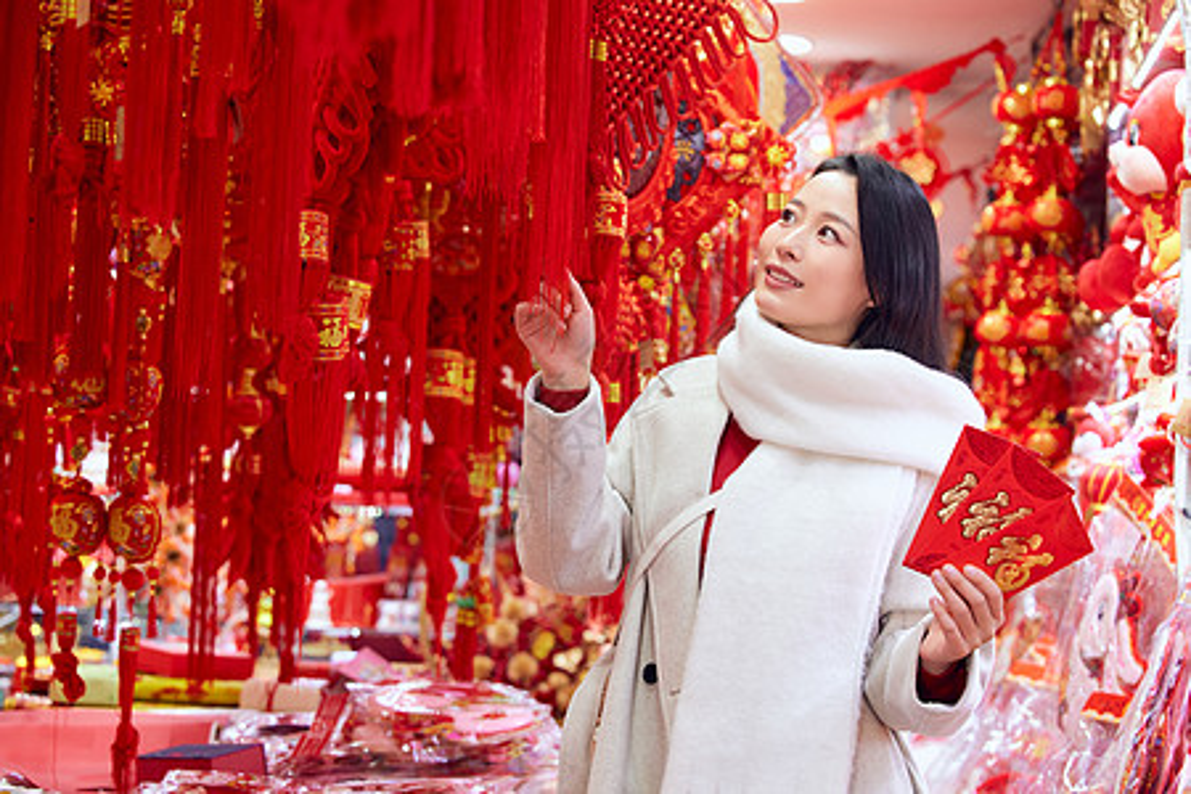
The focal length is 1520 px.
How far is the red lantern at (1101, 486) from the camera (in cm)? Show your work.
Edge pixels: (1119, 466), (1081, 508)
Actual size ≈ 10.1 cm
Apparent size = sqrt((1119 - 1081)^2 + (508 - 466)^2) = 57 px
Depth = focal length * actual size / apparent size = 1520 * 10.1 / 57 = 269.3 cm
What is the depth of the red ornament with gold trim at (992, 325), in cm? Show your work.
Edge pixels: (1002, 300), (1002, 344)
Actual size ≈ 11.8 cm
Apparent size = 344 - 300 = 44 px
Depth = focal length * actual size / apparent size = 1520 * 11.8 / 44 = 407.6 cm
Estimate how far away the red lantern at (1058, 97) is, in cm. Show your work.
Edge pixels: (1055, 75), (1055, 123)
Actual size ≈ 12.4 cm
Apparent size = 123 - 75 = 48 px
Depth = focal length * actual size / apparent size = 1520 * 12.4 / 48 = 392.7 cm
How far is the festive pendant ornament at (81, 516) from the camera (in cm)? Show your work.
Edge pixels: (77, 476), (77, 557)
Actual size ≈ 9.7 cm
Apparent size = 557 - 476 = 81 px
Depth = focal length * actual size / apparent size = 1520 * 9.7 / 81 = 182.0 cm
